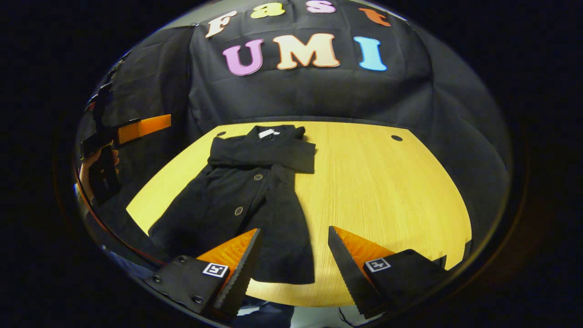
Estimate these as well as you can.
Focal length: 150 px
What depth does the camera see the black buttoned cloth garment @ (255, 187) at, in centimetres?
31.9

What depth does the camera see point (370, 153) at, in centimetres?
41.0

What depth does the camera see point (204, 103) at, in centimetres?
78.0

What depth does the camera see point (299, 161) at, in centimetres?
37.6

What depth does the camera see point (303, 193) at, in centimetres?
31.1

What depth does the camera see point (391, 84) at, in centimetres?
57.6

